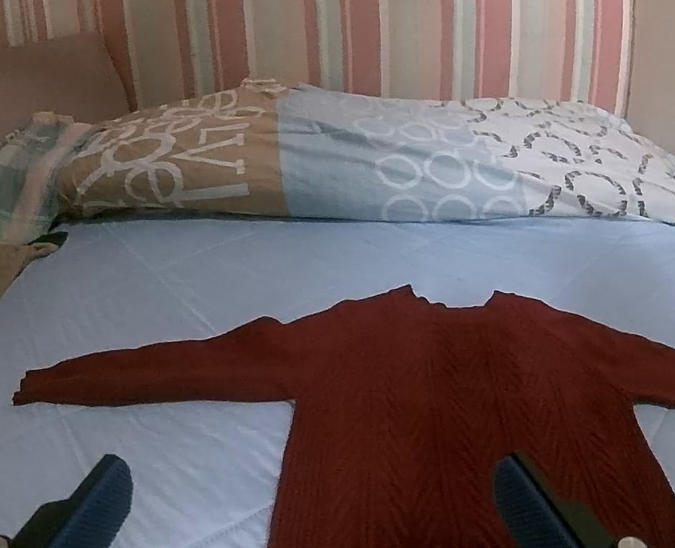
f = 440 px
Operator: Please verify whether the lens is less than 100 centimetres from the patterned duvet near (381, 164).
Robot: yes
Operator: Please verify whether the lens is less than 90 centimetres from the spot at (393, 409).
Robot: yes
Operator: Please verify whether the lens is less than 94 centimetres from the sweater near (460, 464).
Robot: yes
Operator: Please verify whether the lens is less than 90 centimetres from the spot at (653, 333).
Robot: yes
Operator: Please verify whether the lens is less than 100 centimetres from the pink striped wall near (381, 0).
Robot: no
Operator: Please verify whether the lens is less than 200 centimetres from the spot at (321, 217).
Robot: yes
